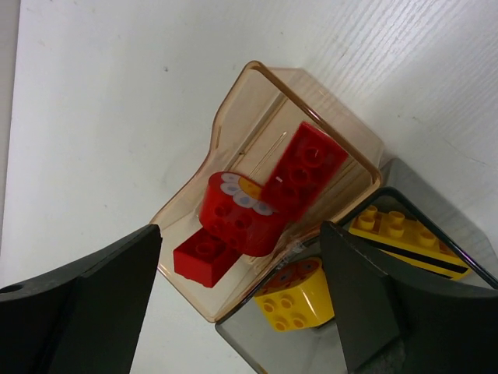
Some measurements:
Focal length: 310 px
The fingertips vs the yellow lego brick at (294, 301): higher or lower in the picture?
higher
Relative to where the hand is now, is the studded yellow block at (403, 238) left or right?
right
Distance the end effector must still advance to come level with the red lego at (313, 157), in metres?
0.044m
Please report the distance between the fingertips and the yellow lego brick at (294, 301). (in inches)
3.4in
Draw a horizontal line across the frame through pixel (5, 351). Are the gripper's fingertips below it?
no
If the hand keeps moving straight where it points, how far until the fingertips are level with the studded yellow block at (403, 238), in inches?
0.3in
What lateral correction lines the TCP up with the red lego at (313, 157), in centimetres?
right: 4.1cm
